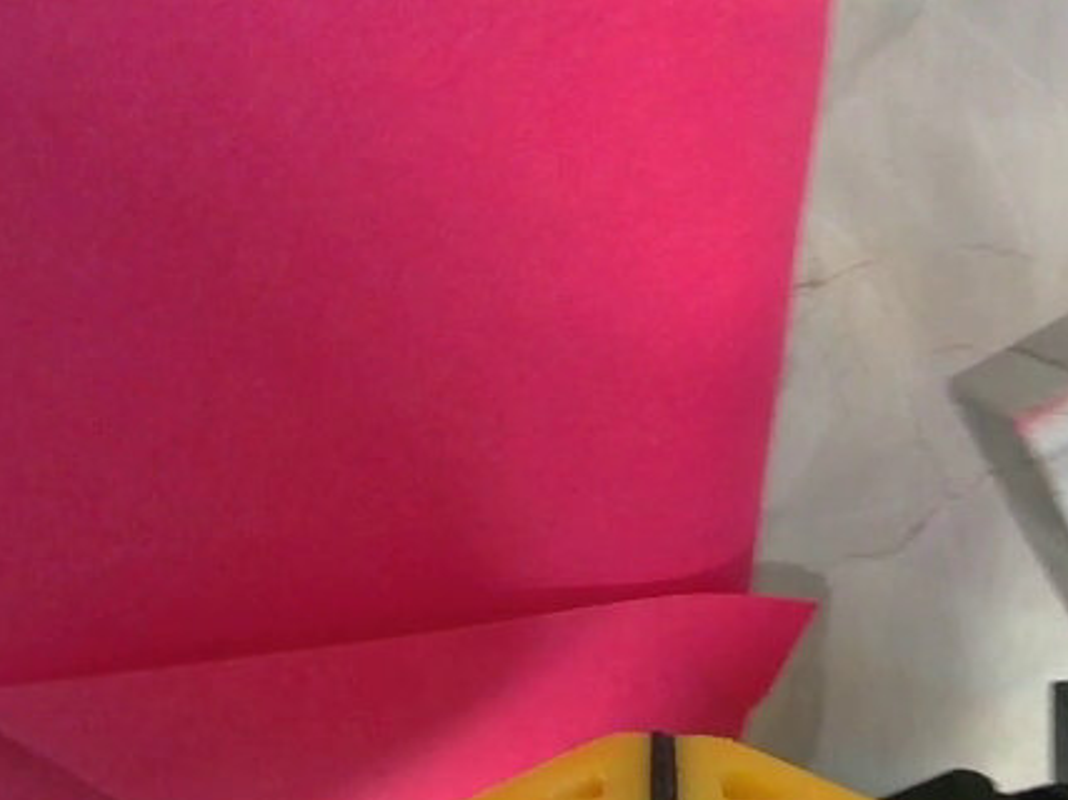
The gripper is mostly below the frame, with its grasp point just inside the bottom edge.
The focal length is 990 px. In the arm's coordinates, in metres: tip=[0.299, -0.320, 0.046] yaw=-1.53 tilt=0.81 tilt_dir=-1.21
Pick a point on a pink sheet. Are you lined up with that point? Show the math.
Pink sheet: at (336, 241)
Where the gripper would land, going straight down: (498, 694)
Gap right in the picture ~ -0.016 m
Gap up in the picture ~ 0.052 m
Picture right, in the arm's axes = (cos(yaw), sin(yaw)) = (cos(-1.53), sin(-1.53)) = (0.041, -0.999)
Picture up, in the arm's axes = (-sin(yaw), cos(yaw)) = (0.999, 0.041)
Move = gap right * picture right + gap up * picture up = -0.016 * (0.041, -0.999) + 0.052 * (0.999, 0.041) = (0.051, 0.018) m
New position = tip + move = (0.299, -0.320) + (0.051, 0.018) = (0.350, -0.302) m
Length of the move = sqrt(0.051**2 + 0.018**2) = 0.054 m
Lined up (within 0.02 m)? 0.054 >= 0.02, so no
